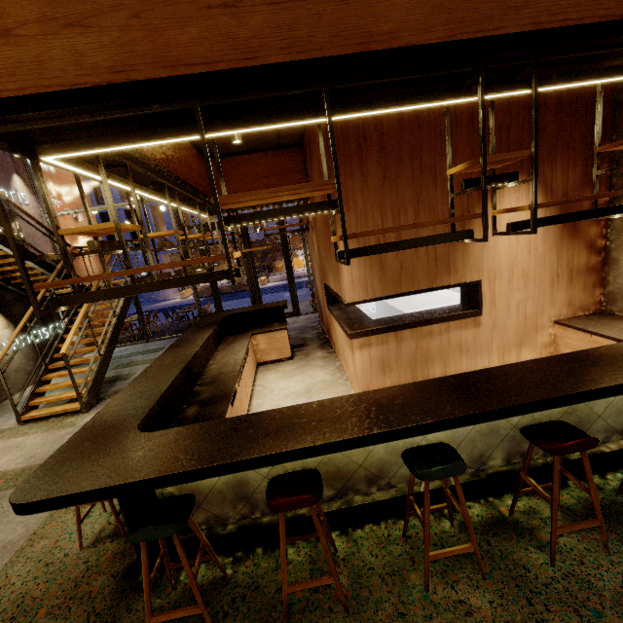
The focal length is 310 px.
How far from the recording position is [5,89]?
1885 mm

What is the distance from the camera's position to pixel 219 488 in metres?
2.77

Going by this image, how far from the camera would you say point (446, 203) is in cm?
432

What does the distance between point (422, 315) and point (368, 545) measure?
10.3 ft

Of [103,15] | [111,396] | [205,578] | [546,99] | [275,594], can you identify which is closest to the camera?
[103,15]

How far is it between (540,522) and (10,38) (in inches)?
201

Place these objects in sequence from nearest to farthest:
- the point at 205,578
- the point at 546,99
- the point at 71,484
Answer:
the point at 71,484
the point at 205,578
the point at 546,99

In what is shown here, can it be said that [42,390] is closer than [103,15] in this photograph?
No

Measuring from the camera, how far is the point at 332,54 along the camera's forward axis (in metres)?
2.01

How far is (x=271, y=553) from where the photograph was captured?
2.74 m

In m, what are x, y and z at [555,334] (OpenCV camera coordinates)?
(3.83, 0.36, 4.89)

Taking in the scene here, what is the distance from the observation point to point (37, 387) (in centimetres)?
650

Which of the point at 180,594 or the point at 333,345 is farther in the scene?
the point at 333,345

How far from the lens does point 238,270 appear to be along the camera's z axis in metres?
2.50

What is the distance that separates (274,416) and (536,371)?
7.55 ft

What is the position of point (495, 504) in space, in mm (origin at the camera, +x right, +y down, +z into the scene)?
(1694, 1775, 2861)

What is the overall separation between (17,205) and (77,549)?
7715 mm

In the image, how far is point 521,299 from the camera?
4.73m

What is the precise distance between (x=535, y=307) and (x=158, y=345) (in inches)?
404

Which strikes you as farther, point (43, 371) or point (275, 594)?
point (43, 371)

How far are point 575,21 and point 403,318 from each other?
3428 millimetres

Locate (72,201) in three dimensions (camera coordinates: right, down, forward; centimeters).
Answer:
(-872, -403, 1137)

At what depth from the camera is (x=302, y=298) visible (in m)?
16.8
